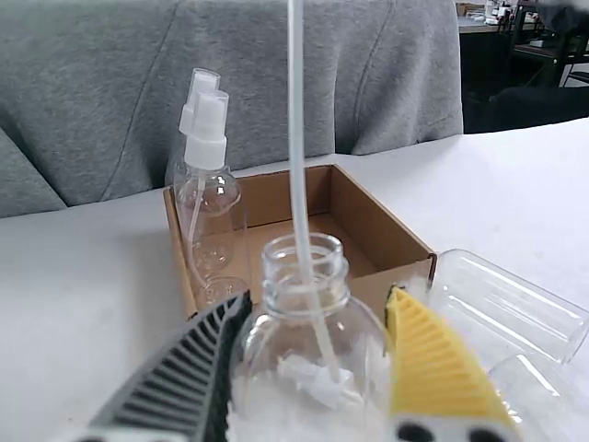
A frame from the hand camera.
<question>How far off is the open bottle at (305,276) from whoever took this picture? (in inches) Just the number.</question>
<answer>3.6</answer>
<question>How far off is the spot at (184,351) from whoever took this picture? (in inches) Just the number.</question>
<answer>3.6</answer>
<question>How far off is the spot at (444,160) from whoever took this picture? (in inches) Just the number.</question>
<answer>19.4</answer>
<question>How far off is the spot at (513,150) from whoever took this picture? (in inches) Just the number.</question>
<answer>20.3</answer>
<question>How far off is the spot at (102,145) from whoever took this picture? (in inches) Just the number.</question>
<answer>15.4</answer>
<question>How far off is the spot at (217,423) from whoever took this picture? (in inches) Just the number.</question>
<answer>3.2</answer>
